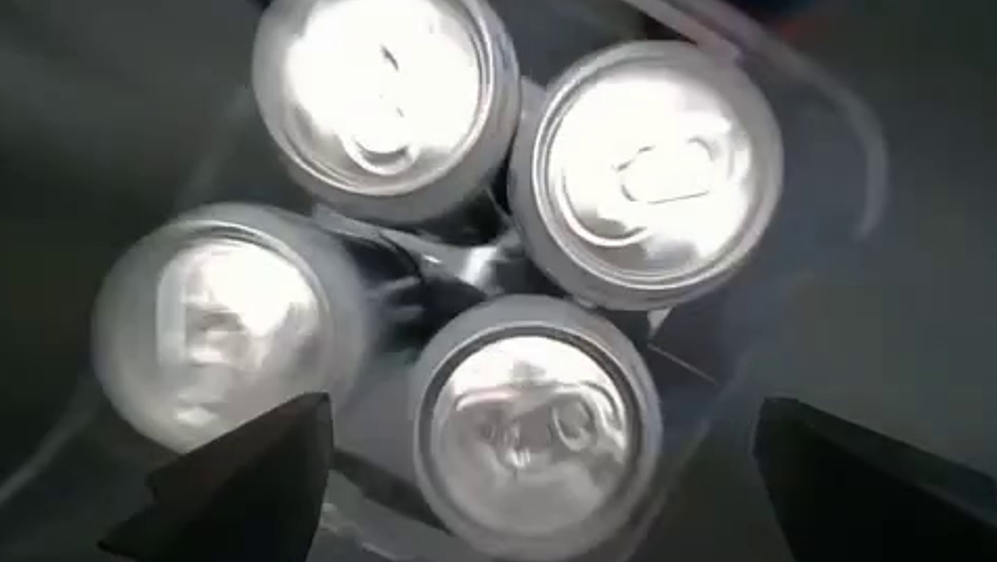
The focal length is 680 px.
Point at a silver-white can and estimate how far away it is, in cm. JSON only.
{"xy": [644, 181], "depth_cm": 15.2}
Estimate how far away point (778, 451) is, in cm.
10.0
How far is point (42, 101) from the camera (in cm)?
29.2
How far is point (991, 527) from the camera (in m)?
0.064
